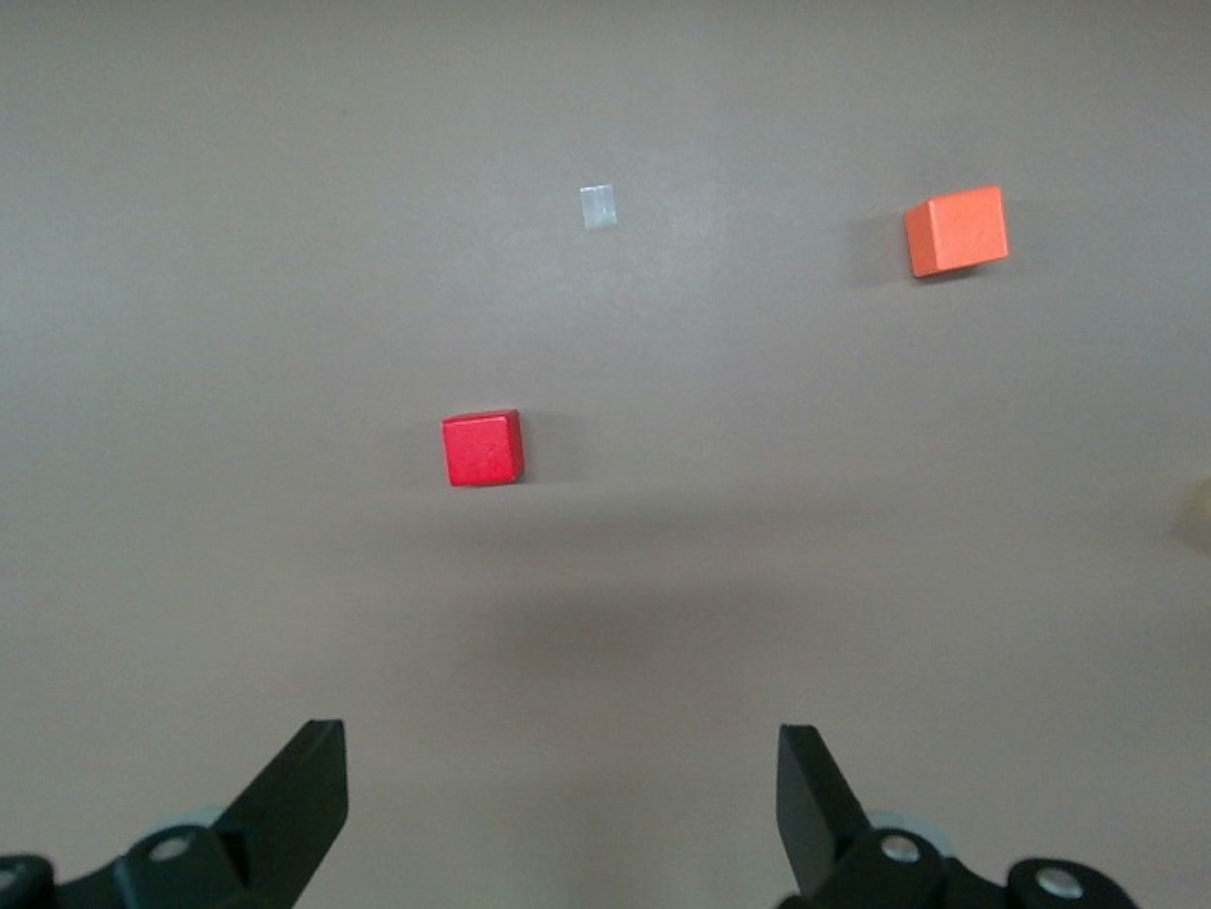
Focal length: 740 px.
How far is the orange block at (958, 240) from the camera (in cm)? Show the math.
True span ≈ 5.0 cm
Edges: (949, 196), (964, 268)
Apparent span = sqrt((964 - 949)^2 + (268 - 196)^2) = 74 px
Depth = focal length * true span / apparent span = 740 * 5.0 / 74 = 50.0 cm
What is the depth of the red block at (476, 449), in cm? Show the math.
True span ≈ 5.5 cm
Edges: (445, 453), (520, 445)
Apparent span = sqrt((520 - 445)^2 + (453 - 445)^2) = 75 px
Depth = focal length * true span / apparent span = 740 * 5.5 / 75 = 54.3 cm
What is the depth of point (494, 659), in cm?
60.6
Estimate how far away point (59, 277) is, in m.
0.571
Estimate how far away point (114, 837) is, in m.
0.642
